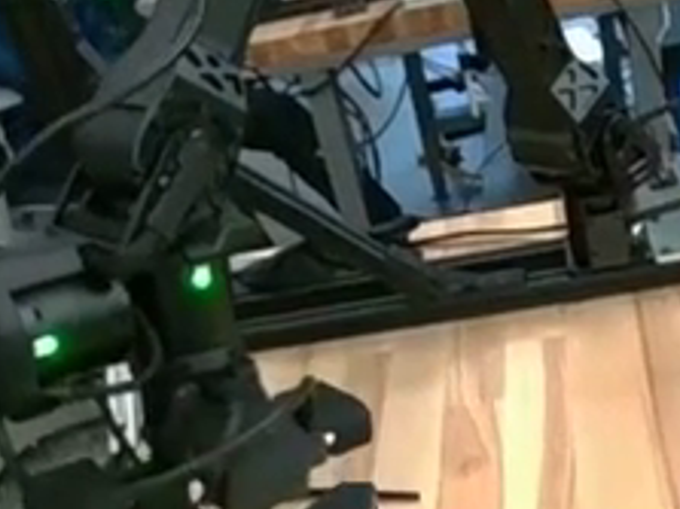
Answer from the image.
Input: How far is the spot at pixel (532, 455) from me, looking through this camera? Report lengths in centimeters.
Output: It's 61 centimeters away.
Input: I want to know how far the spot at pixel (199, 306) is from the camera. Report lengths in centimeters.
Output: I'd say 51 centimeters.
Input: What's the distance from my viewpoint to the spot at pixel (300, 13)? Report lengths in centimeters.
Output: The depth is 186 centimeters.
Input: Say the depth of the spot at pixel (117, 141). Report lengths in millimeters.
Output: About 494 millimeters.
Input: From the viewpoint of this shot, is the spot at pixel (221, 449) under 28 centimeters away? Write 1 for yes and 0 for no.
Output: 0
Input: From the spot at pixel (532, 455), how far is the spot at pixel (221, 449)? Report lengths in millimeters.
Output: Around 213 millimeters.
